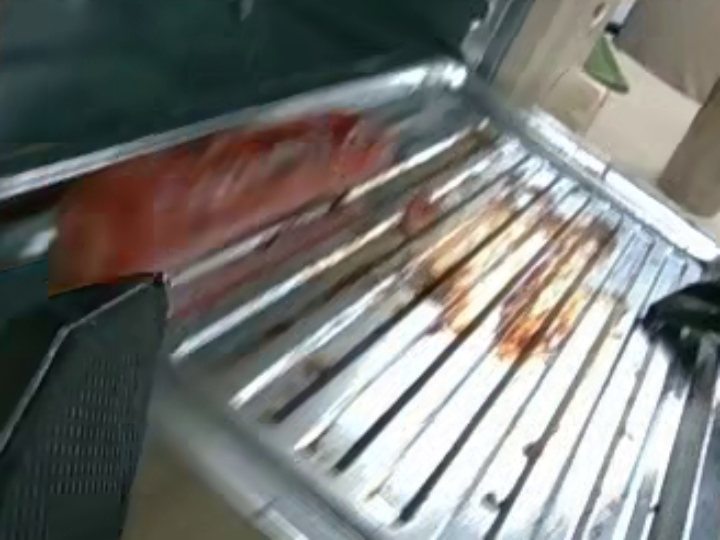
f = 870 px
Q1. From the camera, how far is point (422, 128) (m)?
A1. around 0.36 m

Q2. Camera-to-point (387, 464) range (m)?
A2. around 0.21 m

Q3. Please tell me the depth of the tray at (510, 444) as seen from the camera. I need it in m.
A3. around 0.23 m

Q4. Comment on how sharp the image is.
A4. Blurry, with smeared detail

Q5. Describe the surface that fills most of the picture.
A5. A shiny, ridged metal surface with brown stains

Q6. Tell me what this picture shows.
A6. A blurry, tilted view of a stained, ridged metal surface like a grill, with a reddish item lying near its back edge and dark gripper parts at the sides.

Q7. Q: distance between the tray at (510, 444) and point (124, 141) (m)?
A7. around 0.14 m

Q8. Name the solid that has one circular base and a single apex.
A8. A cone

